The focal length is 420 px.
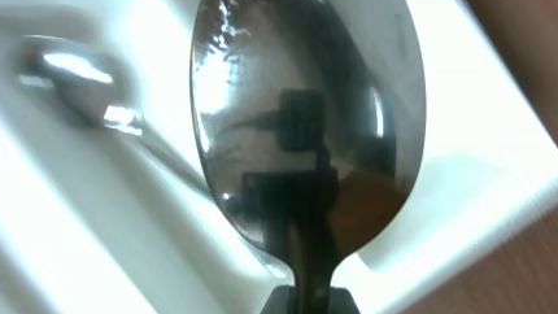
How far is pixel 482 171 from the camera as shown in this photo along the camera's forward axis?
0.22m

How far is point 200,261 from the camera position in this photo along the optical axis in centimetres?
26.6

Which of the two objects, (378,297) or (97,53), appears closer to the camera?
(378,297)

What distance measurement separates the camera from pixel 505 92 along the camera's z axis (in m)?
0.21

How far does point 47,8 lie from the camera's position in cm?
25.3

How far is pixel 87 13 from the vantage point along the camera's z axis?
0.26 metres

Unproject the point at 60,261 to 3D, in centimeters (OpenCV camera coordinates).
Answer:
(-13.5, 6.5, 27.0)

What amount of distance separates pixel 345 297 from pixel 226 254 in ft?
0.62

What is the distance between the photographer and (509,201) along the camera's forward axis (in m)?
0.21

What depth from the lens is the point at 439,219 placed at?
0.22m

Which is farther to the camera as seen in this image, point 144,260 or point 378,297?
point 144,260

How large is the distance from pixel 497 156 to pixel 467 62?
52 millimetres

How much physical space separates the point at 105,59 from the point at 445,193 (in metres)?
0.21

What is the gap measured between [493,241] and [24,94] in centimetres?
29.3

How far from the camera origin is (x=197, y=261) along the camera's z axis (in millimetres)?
266

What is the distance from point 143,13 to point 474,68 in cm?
19.0

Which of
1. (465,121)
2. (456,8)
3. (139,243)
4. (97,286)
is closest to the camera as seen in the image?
(456,8)

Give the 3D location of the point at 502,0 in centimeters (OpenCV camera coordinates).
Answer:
(14.0, -9.7, 25.0)

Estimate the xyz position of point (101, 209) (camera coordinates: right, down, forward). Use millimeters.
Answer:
(-97, 29, 239)

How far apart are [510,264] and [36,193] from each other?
11.90 inches

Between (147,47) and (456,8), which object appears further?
(147,47)

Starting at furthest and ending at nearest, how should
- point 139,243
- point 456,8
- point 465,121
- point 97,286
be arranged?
point 97,286
point 139,243
point 465,121
point 456,8

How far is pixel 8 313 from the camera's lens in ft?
0.89
